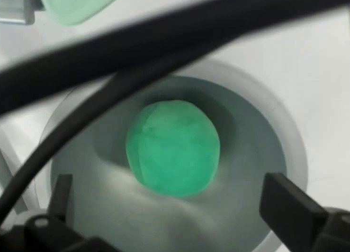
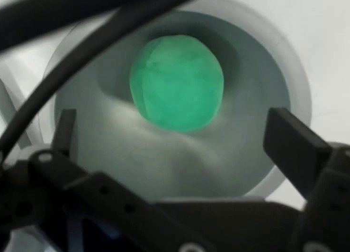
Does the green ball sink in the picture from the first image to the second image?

no

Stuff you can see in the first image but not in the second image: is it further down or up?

up

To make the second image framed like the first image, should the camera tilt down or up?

up

